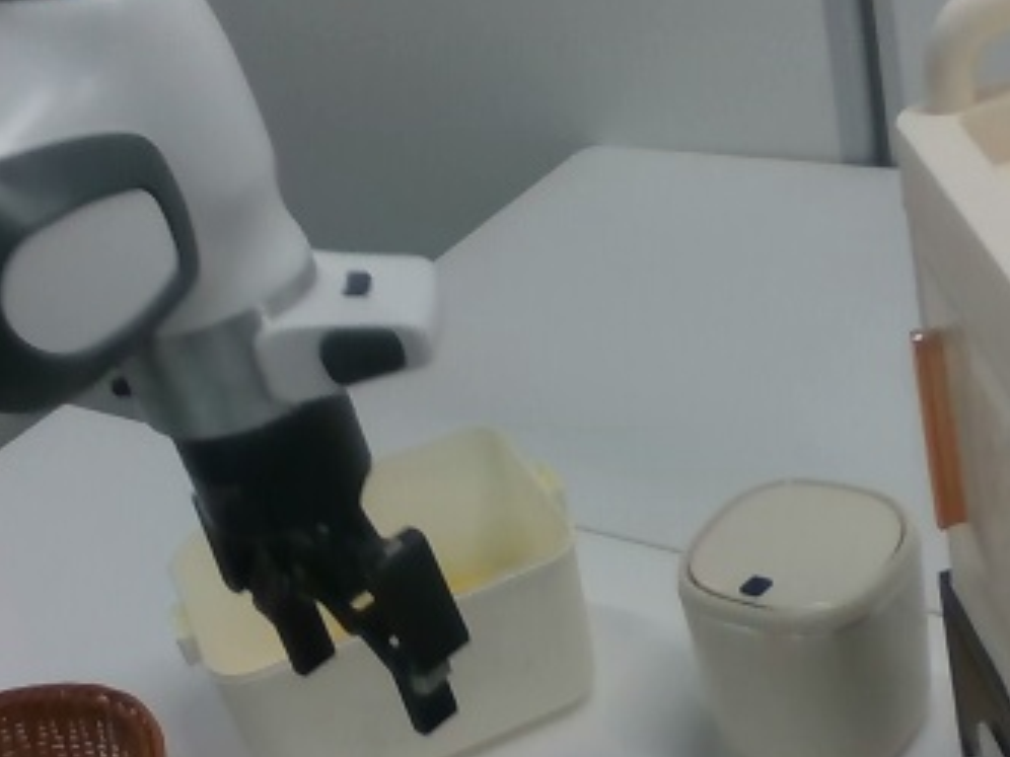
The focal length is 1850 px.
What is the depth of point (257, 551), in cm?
80.1
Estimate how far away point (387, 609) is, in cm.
75.6
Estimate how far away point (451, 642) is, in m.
0.772
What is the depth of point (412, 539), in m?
0.754
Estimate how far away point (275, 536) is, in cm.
75.6
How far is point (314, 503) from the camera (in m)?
0.752
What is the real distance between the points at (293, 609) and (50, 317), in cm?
26.8
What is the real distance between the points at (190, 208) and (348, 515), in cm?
15.3
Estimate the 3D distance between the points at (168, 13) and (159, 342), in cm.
12.3
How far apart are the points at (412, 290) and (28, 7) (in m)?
0.178
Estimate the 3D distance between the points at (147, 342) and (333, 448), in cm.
9.0
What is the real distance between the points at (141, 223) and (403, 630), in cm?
20.7
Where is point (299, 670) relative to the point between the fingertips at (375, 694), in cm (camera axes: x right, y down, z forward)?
-3.8, -0.9, 2.3
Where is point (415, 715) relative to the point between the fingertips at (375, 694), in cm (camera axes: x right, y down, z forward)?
2.1, 0.4, -4.6
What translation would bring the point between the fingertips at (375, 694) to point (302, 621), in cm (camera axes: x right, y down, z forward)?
-3.6, -3.2, 1.8
